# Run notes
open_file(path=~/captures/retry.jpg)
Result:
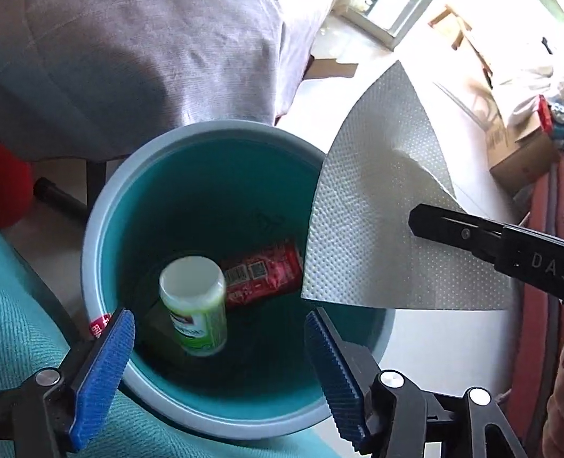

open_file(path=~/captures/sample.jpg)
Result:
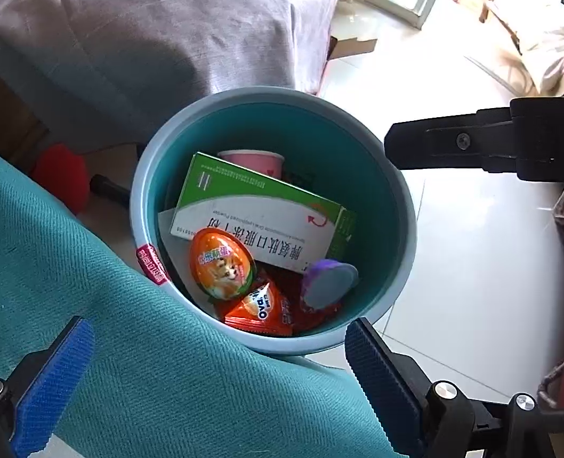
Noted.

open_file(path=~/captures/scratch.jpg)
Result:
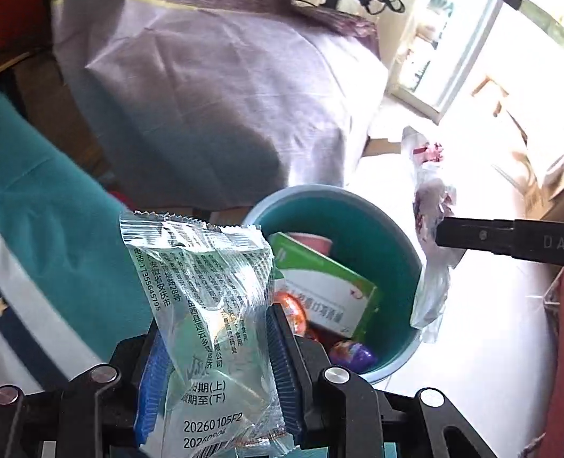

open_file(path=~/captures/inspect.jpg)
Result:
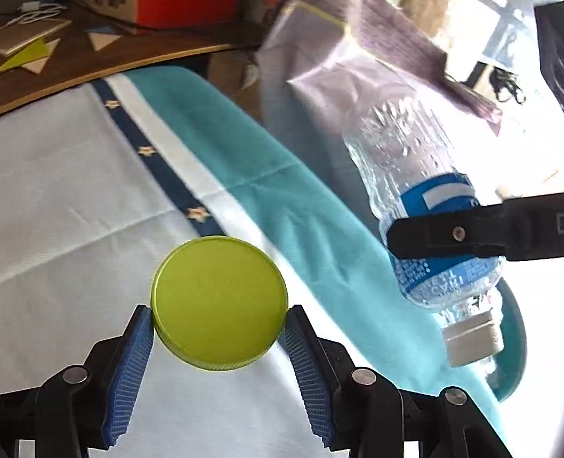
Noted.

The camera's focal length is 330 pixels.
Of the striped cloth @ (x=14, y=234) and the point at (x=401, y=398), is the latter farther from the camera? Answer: no
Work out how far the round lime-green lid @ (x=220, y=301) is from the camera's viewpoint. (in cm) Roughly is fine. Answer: 12
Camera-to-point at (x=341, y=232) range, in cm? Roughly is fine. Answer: 29
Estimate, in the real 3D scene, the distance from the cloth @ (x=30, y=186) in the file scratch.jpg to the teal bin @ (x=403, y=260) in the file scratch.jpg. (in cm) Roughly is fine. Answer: 42
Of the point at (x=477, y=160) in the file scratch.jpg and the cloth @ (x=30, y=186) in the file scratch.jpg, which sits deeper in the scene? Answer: point at (x=477, y=160) in the file scratch.jpg
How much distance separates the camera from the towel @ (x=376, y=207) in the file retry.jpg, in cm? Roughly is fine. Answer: 18
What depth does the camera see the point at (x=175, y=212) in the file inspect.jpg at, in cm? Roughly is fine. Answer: 25
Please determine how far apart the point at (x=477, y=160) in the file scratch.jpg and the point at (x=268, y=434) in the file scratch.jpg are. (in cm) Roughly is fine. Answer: 182
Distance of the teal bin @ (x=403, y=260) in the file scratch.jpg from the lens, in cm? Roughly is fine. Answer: 39
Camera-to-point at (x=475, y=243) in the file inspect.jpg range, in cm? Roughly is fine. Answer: 11
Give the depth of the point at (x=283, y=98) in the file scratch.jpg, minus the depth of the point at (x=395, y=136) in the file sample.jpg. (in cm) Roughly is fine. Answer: 29
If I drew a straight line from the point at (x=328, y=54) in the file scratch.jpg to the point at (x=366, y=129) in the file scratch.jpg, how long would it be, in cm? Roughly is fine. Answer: 18
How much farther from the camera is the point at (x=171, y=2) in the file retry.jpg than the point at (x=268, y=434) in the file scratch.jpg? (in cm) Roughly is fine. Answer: 12
